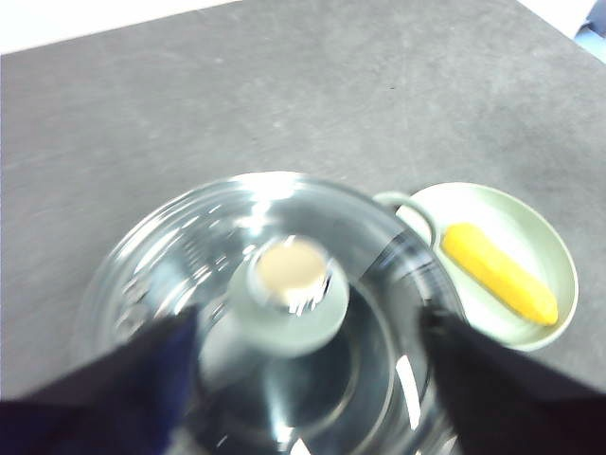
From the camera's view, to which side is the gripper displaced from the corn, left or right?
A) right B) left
B) left
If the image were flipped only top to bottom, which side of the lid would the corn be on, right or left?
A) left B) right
B) right
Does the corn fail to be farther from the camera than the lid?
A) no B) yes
A) no
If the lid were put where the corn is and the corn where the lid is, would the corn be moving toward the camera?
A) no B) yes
B) yes
